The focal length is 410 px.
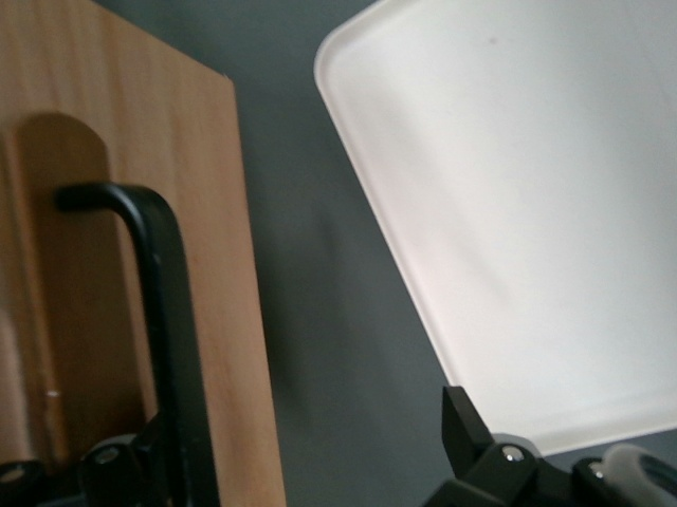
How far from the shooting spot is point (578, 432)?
0.321 metres

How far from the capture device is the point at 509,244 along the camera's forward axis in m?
0.322

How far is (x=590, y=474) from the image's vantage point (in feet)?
0.285

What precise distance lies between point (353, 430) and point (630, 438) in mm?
224

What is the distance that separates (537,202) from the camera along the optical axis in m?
0.312

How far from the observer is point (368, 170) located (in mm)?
349

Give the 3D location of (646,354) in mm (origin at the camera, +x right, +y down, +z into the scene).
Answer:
(226, 75, 301)

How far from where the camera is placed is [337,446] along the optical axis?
388mm

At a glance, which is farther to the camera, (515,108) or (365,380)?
(365,380)

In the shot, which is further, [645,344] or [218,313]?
[645,344]

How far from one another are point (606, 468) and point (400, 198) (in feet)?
0.898

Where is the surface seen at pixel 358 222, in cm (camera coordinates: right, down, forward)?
(1.3, -2.8, 35.9)

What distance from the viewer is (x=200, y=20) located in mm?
386

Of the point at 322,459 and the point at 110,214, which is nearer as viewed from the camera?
the point at 110,214

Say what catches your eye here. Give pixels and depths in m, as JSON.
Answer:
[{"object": "handle", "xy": [159, 297], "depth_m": 0.107}]

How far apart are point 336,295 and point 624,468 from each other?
0.956 ft

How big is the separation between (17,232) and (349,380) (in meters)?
0.309

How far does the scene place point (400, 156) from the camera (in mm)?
340
